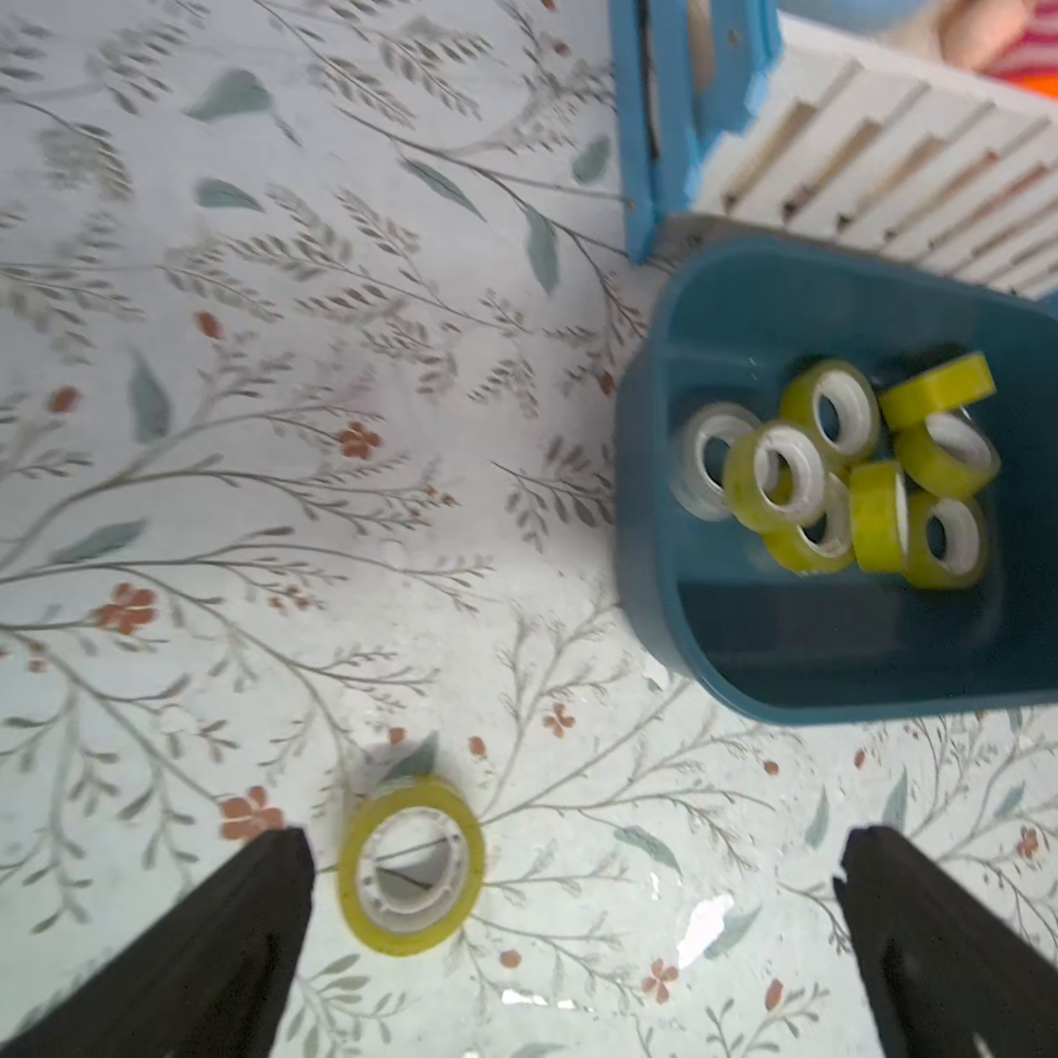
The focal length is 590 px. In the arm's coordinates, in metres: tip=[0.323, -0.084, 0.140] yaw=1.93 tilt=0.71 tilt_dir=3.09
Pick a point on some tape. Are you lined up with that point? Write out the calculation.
Tape: at (401, 916)
Spot straight below the gripper: (473, 729)
Error right in the picture ~ -0.024 m
Error up in the picture ~ -0.054 m
Picture right, in the arm's axes = (cos(yaw), sin(yaw)) = (cos(1.93), sin(1.93)) = (-0.352, 0.936)
Picture up, in the arm's axes = (-sin(yaw), cos(yaw)) = (-0.936, -0.352)
Move = error right * picture right + error up * picture up = -0.024 * (-0.352, 0.936) + (-0.054) * (-0.936, -0.352) = (0.059, -0.003) m
Goal = tip + move = (0.323, -0.084) + (0.059, -0.003) = (0.382, -0.087) m
Length of the move = sqrt(0.059**2 + (-0.003)**2) = 0.059 m
Lined up (within 0.02 m)? 0.059 >= 0.02, so no
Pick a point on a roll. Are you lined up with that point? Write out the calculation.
Roll: at (948, 457)
Spot straight below the gripper: (473, 729)
Error right in the picture ~ 0.218 m
Error up in the picture ~ 0.112 m
Picture right, in the arm's axes = (cos(yaw), sin(yaw)) = (cos(1.93), sin(1.93)) = (-0.352, 0.936)
Picture up, in the arm's axes = (-sin(yaw), cos(yaw)) = (-0.936, -0.352)
Move = error right * picture right + error up * picture up = 0.218 * (-0.352, 0.936) + 0.112 * (-0.936, -0.352) = (-0.182, 0.165) m
Goal = tip + move = (0.323, -0.084) + (-0.182, 0.165) = (0.141, 0.081) m
Length of the move = sqrt((-0.182)**2 + 0.165**2) = 0.246 m
Lined up (within 0.02 m)? 0.246 >= 0.02, so no
